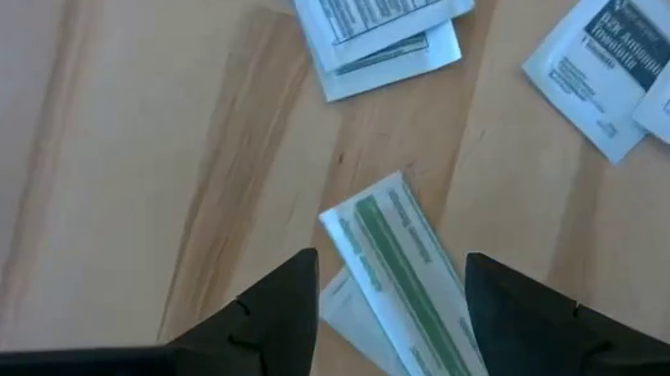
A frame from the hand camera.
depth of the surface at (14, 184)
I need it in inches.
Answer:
5.7in
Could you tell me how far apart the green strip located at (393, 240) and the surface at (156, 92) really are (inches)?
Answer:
3.8in
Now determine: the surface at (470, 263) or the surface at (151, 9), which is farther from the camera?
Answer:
The surface at (151, 9)
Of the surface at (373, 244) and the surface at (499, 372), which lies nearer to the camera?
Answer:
The surface at (499, 372)
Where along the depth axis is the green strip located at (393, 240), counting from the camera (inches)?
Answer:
5.6in
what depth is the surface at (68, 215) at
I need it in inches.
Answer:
5.7in
